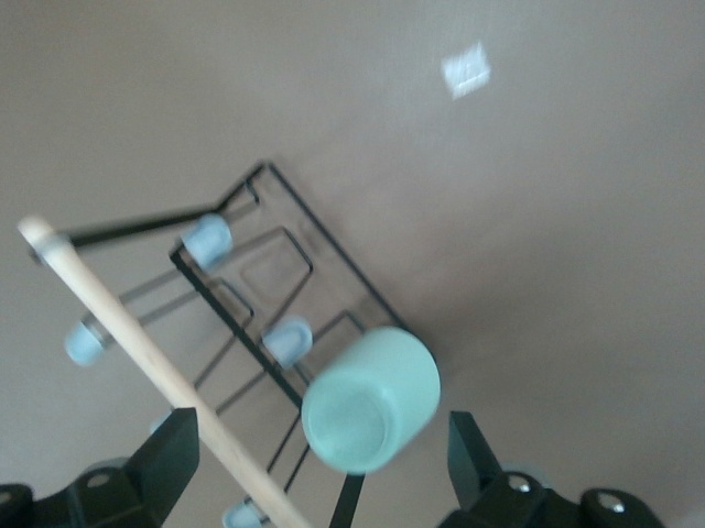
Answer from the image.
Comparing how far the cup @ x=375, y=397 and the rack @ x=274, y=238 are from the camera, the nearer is the cup.
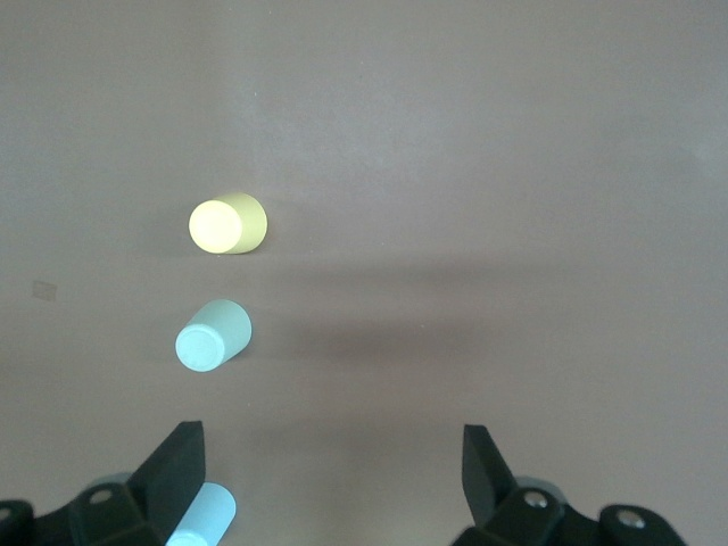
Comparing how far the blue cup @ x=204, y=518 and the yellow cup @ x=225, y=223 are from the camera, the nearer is the yellow cup.
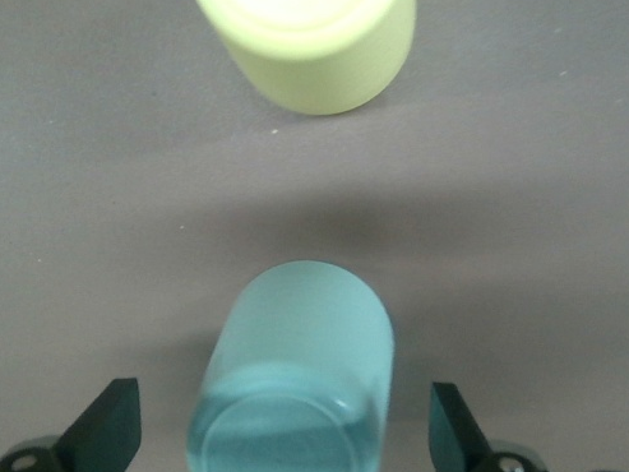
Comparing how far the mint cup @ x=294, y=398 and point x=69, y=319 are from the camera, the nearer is the mint cup @ x=294, y=398.
